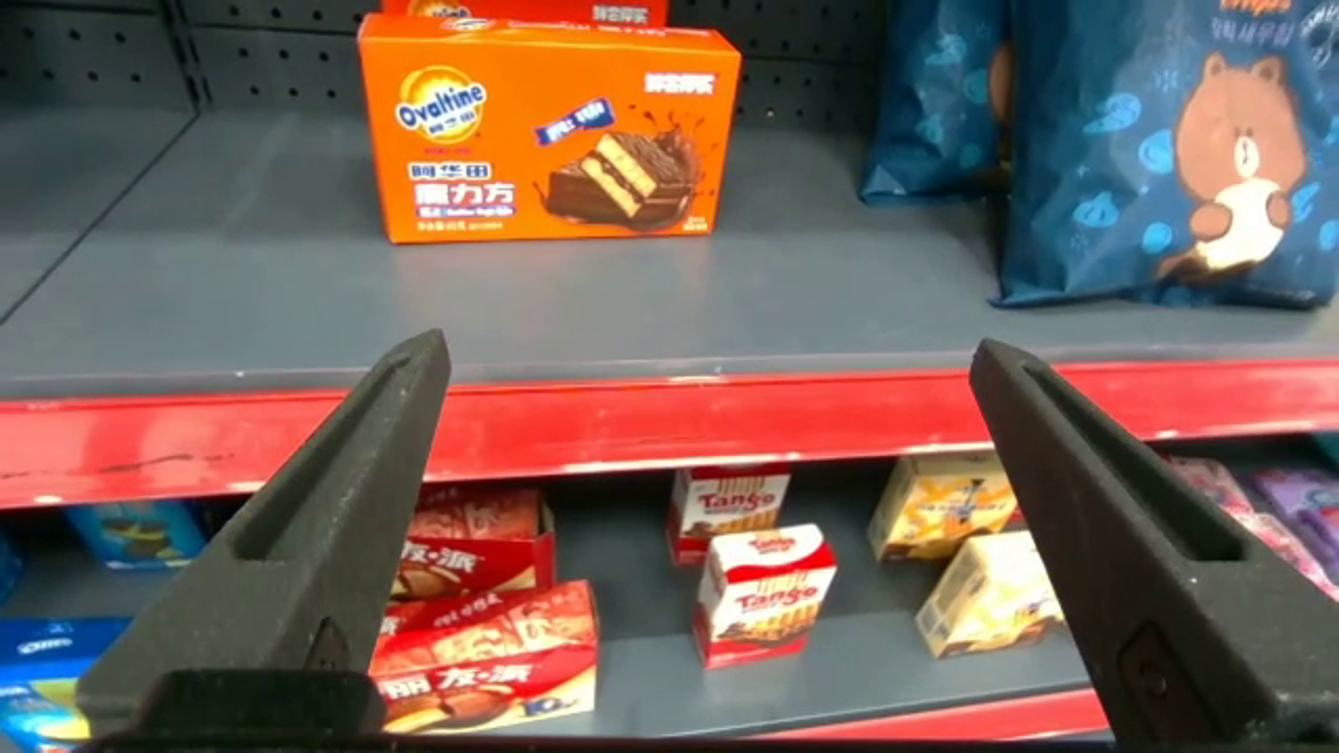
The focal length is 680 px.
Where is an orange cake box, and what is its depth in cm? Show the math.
Position in the image: (551, 124)
Edge pixels: (371, 128), (729, 128)
Size in the image = 729 - 371 = 358 px
Real size: about 17.2 cm
Depth = focal length * real size / size in the image = 680 * 17.2 / 358 = 32.7 cm
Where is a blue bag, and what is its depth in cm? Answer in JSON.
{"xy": [1174, 208], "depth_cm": 32.4}
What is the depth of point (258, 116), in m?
0.445
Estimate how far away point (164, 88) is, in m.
0.433
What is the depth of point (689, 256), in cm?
36.9
